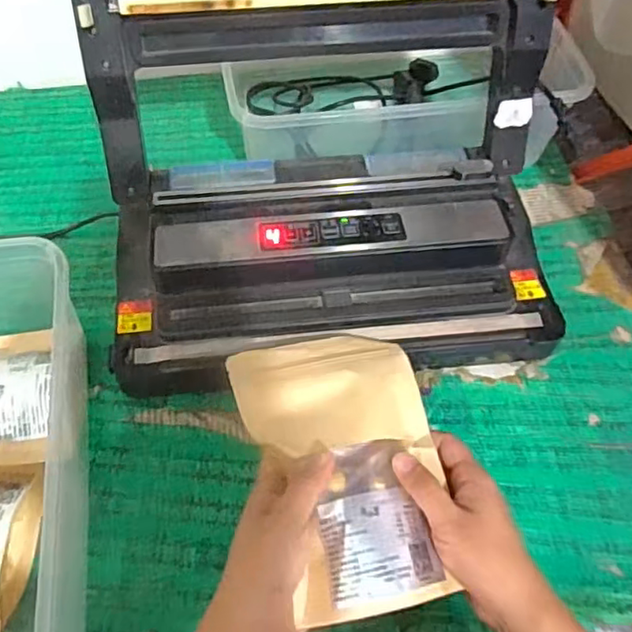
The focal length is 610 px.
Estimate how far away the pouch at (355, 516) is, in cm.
43.0
